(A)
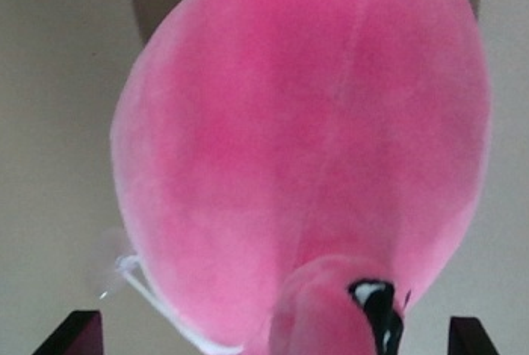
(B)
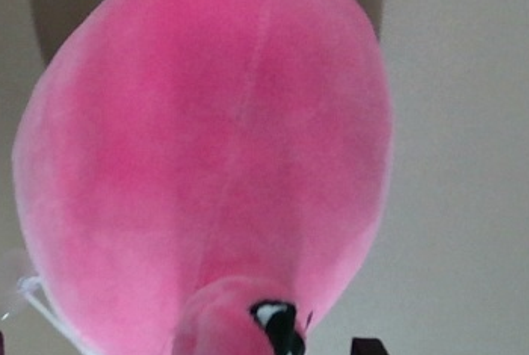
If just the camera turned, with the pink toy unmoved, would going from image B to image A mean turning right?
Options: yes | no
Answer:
no
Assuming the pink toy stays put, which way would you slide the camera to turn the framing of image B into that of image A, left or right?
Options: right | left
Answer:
left
